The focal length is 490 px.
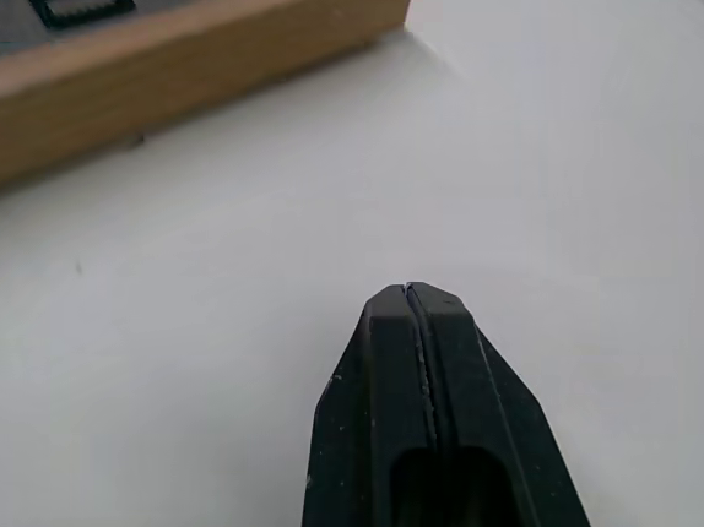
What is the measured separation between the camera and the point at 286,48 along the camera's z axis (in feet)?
0.451

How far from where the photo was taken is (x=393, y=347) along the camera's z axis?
6.9cm

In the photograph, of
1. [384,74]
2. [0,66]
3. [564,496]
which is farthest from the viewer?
[384,74]

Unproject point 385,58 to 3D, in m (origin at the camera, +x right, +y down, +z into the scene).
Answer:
(0.011, -0.066, 0.155)

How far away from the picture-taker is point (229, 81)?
0.444ft

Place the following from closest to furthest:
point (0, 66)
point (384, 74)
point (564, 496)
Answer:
point (564, 496)
point (0, 66)
point (384, 74)

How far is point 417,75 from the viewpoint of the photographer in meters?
0.153

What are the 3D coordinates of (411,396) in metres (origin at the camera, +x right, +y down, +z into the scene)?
(0.008, 0.017, 0.062)

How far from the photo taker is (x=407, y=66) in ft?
0.506

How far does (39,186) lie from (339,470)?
11.0 cm

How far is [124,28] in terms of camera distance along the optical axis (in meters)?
0.117

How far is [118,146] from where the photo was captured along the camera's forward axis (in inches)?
5.12

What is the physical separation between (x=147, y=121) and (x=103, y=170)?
0.058 feet

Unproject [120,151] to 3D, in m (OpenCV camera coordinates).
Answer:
(-0.062, -0.030, 0.129)

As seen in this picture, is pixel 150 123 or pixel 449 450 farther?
pixel 150 123

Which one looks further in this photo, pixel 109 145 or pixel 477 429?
pixel 109 145

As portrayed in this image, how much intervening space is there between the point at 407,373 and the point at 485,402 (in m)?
0.011

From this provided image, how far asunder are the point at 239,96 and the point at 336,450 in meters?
0.113

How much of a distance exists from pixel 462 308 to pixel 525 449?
23 mm

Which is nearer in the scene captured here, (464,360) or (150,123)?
(464,360)

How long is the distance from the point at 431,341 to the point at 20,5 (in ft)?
0.460

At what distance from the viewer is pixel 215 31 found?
0.122 meters

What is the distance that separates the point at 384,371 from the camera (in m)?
0.065
